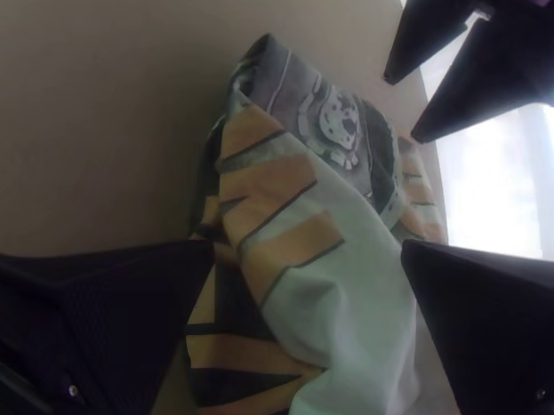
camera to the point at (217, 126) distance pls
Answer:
16.3 cm.
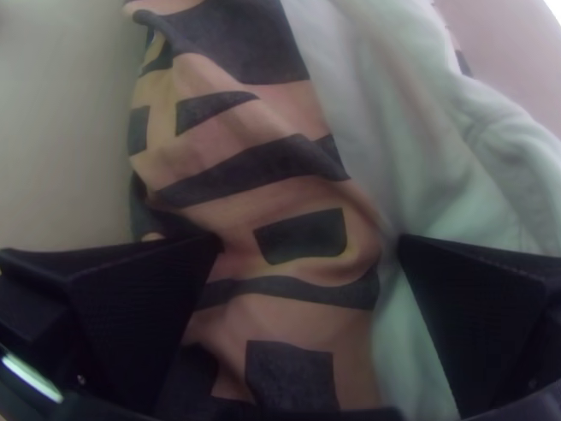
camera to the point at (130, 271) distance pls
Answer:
6.1 cm.
